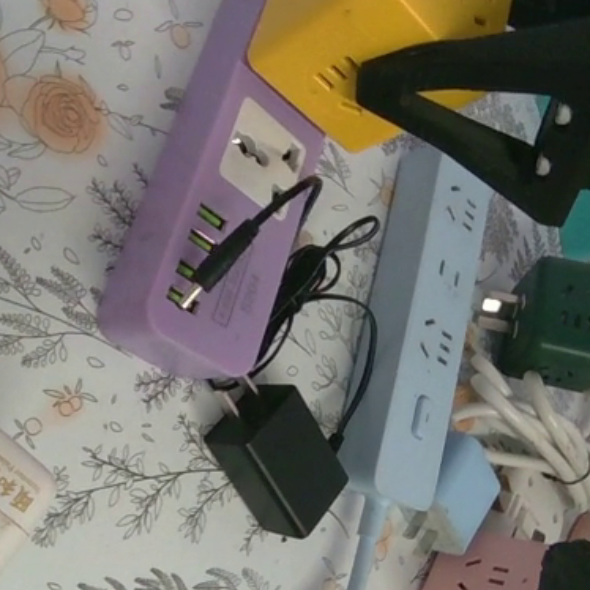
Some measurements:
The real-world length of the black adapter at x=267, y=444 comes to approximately 5.4 cm.
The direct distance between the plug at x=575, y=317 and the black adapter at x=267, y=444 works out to 19.6 cm.
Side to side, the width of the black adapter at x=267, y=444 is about 3.9 cm.
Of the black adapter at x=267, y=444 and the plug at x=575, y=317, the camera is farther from the plug.
